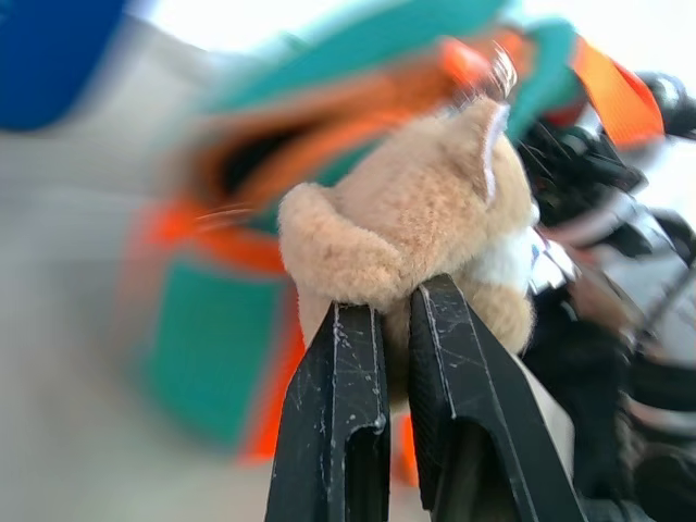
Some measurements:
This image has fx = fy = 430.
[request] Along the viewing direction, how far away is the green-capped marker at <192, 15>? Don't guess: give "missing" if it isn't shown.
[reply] missing
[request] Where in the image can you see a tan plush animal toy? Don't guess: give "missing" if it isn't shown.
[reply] <413, 249>
